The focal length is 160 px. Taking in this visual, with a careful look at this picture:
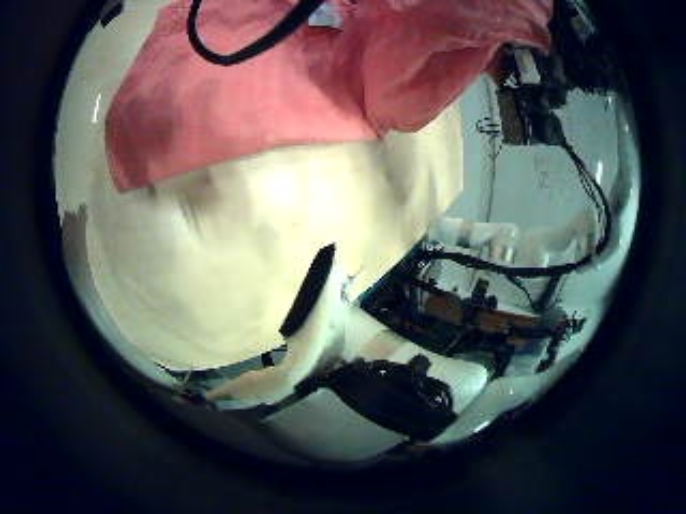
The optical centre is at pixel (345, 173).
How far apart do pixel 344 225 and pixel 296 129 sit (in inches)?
5.68

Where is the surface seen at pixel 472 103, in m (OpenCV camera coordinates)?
(0.898, -0.492, 0.896)

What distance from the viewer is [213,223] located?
119mm

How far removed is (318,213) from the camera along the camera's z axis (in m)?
0.19

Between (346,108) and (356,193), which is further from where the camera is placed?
(356,193)

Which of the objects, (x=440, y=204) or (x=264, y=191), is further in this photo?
(x=440, y=204)

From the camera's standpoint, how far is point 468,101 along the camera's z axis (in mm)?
914

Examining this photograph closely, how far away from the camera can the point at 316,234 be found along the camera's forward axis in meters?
0.19

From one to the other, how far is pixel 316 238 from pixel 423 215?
0.32m

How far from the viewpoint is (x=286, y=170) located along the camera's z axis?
0.17 m

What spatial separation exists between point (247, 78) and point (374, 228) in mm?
290

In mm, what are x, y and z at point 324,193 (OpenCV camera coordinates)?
(-26, 25, 199)

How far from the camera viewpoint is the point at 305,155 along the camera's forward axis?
0.18 meters

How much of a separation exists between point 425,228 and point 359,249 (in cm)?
27.3

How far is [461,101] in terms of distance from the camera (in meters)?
0.94

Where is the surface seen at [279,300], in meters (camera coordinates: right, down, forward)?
(-0.083, 0.161, 0.161)

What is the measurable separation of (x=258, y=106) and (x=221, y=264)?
0.514 feet

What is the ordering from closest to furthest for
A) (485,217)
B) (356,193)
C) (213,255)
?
(213,255), (356,193), (485,217)

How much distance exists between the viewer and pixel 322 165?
0.638ft

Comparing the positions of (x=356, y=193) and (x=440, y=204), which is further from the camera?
(x=440, y=204)

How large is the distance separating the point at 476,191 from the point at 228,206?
55.80 inches

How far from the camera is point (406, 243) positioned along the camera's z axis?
35.0 centimetres

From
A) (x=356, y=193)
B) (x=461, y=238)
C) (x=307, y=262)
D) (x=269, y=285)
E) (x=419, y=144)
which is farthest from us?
(x=461, y=238)
